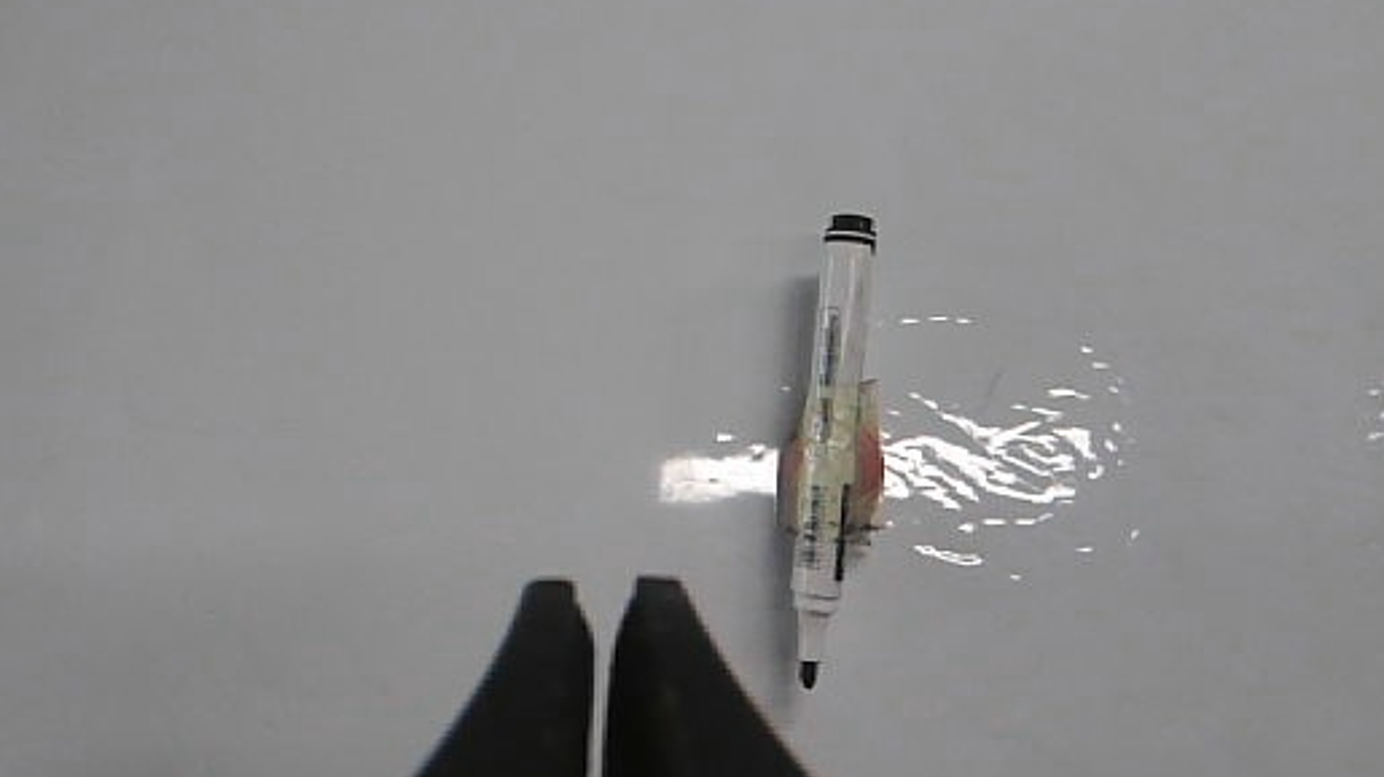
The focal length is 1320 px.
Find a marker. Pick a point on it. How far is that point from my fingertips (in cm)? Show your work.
Where the fingertips would meet: at (598, 675), depth ≈ 11.6 cm
Marker: at (831, 479), depth ≈ 38.5 cm
Forward = object depth - fingertip depth = 38.5 - 11.6 = 26.9 cm
Right of the fingertips ≈ 6.7 cm
Down from the fingertips ≈ 2.0 cm
Straight-line distance = √(forward² + right² + down²) = √(26.9² + 6.7² + 2.0²) = 27.8 cm
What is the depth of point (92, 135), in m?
0.42
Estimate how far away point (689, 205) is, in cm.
42.0
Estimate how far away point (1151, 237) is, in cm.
42.0
